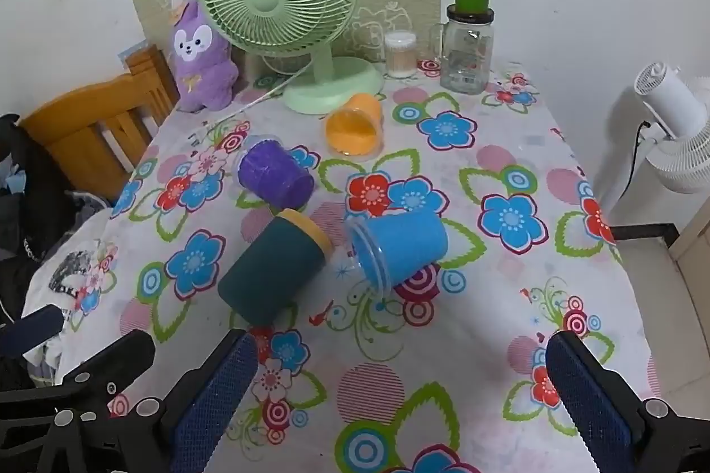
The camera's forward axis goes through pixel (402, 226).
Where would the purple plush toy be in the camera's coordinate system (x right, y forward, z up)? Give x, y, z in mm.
(-349, 496, 290)
